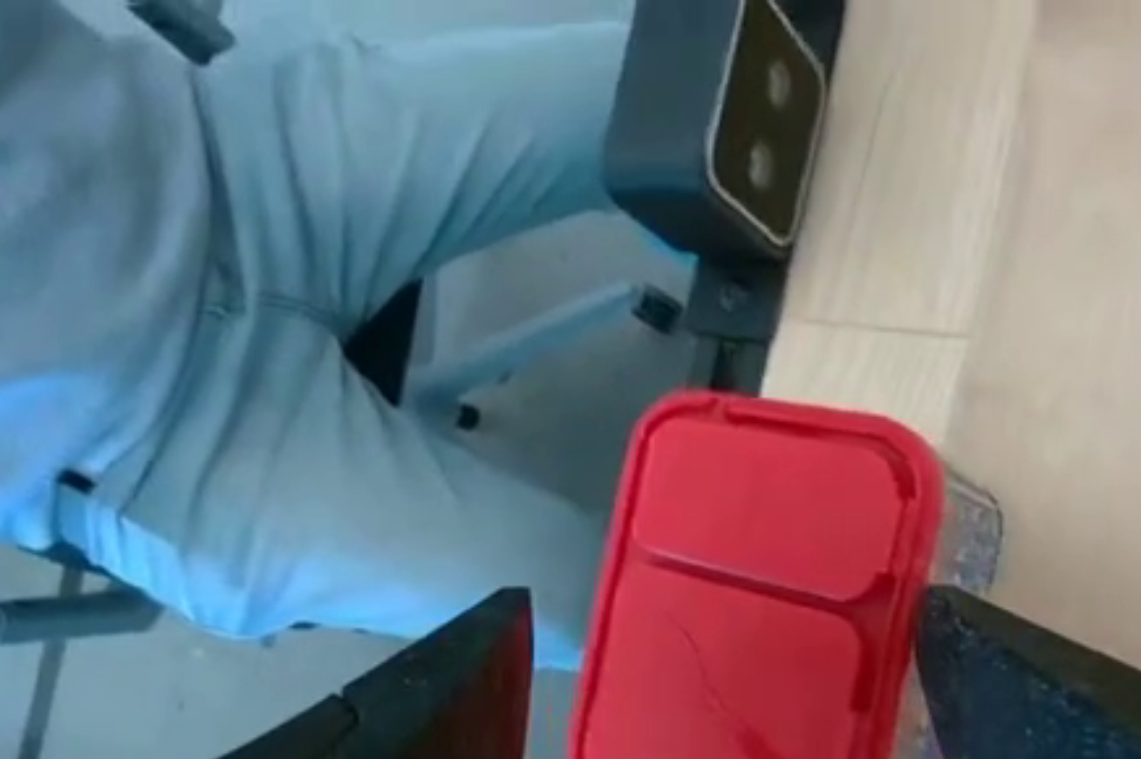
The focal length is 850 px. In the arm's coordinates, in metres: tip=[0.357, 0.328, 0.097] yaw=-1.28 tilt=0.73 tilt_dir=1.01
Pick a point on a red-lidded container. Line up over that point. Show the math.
Red-lidded container: at (757, 629)
Spot straight below the gripper: (745, 618)
Gap right in the image ≈ 0.002 m
Gap up in the image ≈ -0.001 m
Image right, in the arm's axes = (cos(yaw), sin(yaw)) = (cos(-1.28), sin(-1.28)) = (0.287, -0.958)
Image up, in the arm's axes = (-sin(yaw), cos(yaw)) = (0.958, 0.287)
Move = gap right * image right + gap up * image up = 0.002 * (0.287, -0.958) + (-0.001) * (0.958, 0.287) = (0.000, -0.002) m
New position = tip + move = (0.357, 0.328) + (0.000, -0.002) = (0.357, 0.326) m
Distance to move = sqrt(0.000^2 + (-0.002)^2) = 0.002 m
Lined up before the move (within 0.02 m)? 0.002 < 0.02, so yes
